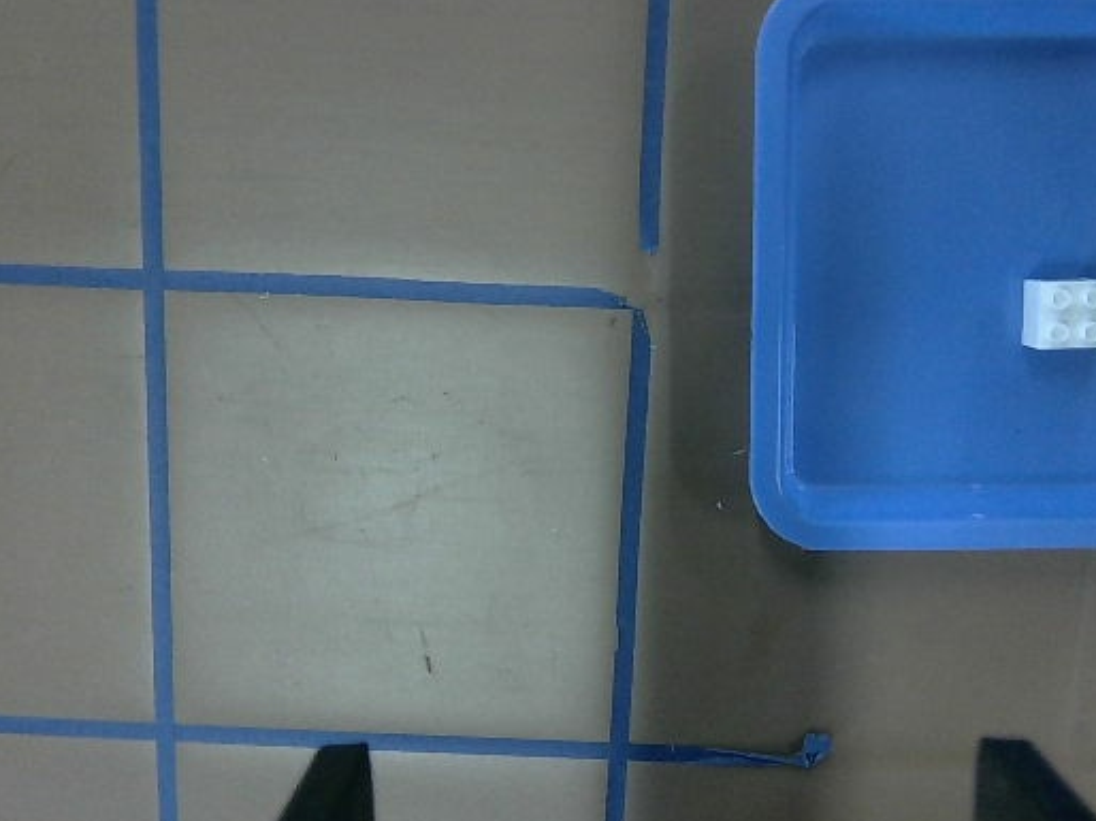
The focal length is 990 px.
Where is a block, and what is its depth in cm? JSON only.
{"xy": [1062, 308], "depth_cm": 46.4}
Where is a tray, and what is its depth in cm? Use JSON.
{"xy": [977, 131], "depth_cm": 47.3}
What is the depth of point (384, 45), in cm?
46.8
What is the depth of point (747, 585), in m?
0.511
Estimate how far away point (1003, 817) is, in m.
0.135
